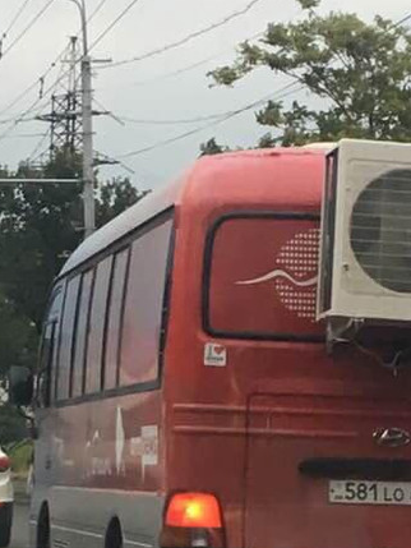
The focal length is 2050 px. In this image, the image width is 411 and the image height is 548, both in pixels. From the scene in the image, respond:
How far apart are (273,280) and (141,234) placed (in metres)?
1.48

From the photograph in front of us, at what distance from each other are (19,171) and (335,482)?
4473 cm

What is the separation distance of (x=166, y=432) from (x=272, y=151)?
1605mm

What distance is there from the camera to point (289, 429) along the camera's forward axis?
10.2 m

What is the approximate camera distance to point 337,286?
31.9 feet

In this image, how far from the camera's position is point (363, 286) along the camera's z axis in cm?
976

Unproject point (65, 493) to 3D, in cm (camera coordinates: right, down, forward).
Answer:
(-93, 147, 1369)

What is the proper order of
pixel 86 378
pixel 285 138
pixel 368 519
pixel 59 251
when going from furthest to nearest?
1. pixel 59 251
2. pixel 285 138
3. pixel 86 378
4. pixel 368 519

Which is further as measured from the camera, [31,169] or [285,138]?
[31,169]

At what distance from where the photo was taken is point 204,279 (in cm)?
1025

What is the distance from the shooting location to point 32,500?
49.8 feet

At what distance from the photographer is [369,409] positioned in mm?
10188

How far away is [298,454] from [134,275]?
201 centimetres

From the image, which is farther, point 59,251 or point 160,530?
point 59,251

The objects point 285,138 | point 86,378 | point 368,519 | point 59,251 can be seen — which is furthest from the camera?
point 59,251

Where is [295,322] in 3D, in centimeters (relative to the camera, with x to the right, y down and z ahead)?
(45, 24, 1024)

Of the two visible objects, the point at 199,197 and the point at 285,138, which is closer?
the point at 199,197

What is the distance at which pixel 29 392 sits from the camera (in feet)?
52.2

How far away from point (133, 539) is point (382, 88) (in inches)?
1287

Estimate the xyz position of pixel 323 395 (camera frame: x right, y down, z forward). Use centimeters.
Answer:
(59, 60, 1017)

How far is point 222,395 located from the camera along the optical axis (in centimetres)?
1016

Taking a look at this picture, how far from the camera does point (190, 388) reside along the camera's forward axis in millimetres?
10161

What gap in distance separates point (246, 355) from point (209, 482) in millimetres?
653
